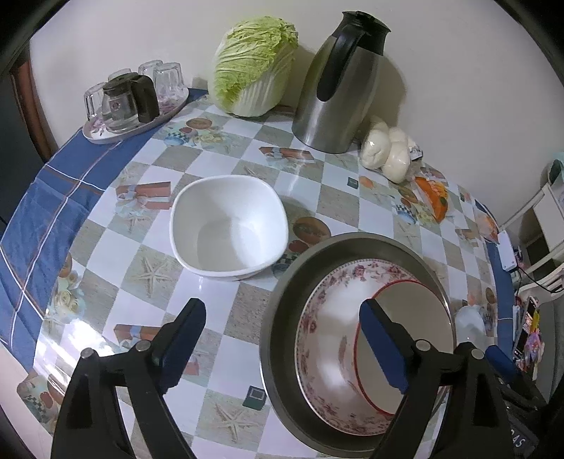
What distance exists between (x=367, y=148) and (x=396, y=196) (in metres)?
0.102

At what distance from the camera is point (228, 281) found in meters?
0.228

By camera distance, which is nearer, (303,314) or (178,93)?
(303,314)

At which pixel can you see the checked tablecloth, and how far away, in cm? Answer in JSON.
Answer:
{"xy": [226, 318], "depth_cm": 20.9}

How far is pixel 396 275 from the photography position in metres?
0.217

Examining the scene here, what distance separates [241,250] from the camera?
247 millimetres

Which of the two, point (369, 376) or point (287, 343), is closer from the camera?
point (369, 376)

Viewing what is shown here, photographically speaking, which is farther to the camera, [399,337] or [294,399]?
[294,399]

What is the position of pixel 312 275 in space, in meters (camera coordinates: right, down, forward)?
(0.028, 0.029, 0.192)

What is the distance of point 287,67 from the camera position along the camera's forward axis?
0.288 m

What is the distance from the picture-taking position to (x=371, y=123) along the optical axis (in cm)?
36.1

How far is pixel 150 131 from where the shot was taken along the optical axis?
0.316m

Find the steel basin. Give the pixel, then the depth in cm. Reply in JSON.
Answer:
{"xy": [282, 300], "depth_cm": 17.3}

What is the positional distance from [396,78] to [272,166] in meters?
0.344

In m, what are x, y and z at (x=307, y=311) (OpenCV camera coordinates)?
(0.022, 0.058, 0.175)

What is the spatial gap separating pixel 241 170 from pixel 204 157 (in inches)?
2.65

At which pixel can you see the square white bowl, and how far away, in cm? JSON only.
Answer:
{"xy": [229, 230], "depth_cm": 25.6}

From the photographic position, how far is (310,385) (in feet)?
0.497

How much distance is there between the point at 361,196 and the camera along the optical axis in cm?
33.0

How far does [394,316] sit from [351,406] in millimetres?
95
